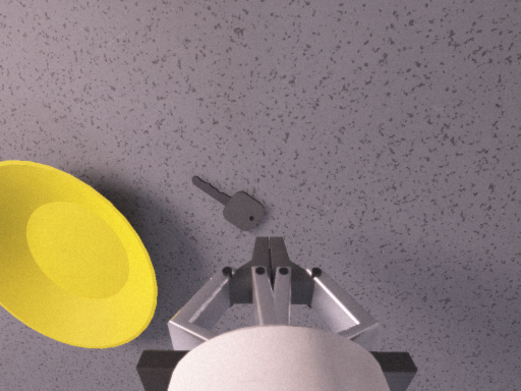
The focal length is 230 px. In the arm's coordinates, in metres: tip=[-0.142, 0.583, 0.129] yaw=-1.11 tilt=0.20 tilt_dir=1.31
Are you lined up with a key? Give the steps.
Key: at (234, 205)
Where the gripper would land: (274, 218)
Gap right in the picture ≈ -0.030 m
Gap up in the picture ≈ 0.010 m
Picture right, in the arm's axes = (cos(yaw), sin(yaw)) = (cos(-1.11), sin(-1.11)) = (0.445, -0.896)
Picture up, in the arm's axes = (-sin(yaw), cos(yaw)) = (0.896, 0.445)
Move = gap right · picture right + gap up · picture up = -0.030 · (0.445, -0.896) + 0.010 · (0.896, 0.445) = (-0.004, 0.031) m
New position = tip + move = (-0.142, 0.583) + (-0.004, 0.031) = (-0.146, 0.614) m
Distance to move = √((-0.004)² + 0.031²) = 0.031 m
Lined up (within 0.02 m)? 0.031 ≥ 0.02, so no
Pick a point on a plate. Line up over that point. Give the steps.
Plate: at (70, 260)
Where the gripper would land: (274, 218)
Gap right in the picture ≈ -0.185 m
Gap up in the picture ≈ -0.056 m
Picture right, in the arm's axes = (cos(yaw), sin(yaw)) = (cos(-1.11), sin(-1.11)) = (0.445, -0.896)
Picture up, in the arm's axes = (-sin(yaw), cos(yaw)) = (0.896, 0.445)
Move = gap right · picture right + gap up · picture up = -0.185 · (0.445, -0.896) + (-0.056) · (0.896, 0.445) = (-0.133, 0.141) m
New position = tip + move = (-0.142, 0.583) + (-0.133, 0.141) = (-0.275, 0.724) m
Distance to move = √((-0.133)² + 0.141²) = 0.194 m
Lined up before moving (within 0.02 m)? 0.194 ≥ 0.02, so no
